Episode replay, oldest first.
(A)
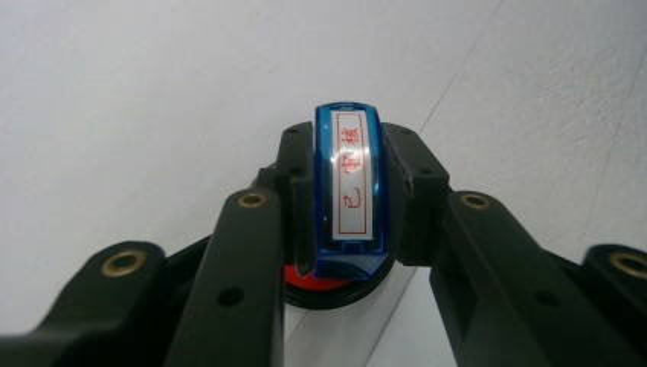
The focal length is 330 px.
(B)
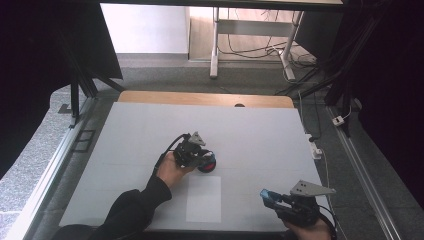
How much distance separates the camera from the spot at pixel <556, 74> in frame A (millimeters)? 197 millimetres
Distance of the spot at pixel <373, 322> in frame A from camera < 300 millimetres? Yes
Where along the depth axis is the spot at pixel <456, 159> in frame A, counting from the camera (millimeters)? 170 millimetres
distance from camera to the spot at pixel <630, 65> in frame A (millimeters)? 203 millimetres
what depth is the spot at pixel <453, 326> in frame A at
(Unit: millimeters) 75 millimetres
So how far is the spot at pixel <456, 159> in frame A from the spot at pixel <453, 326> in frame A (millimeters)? 111 millimetres
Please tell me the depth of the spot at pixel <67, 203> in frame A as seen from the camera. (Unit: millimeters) 150 millimetres
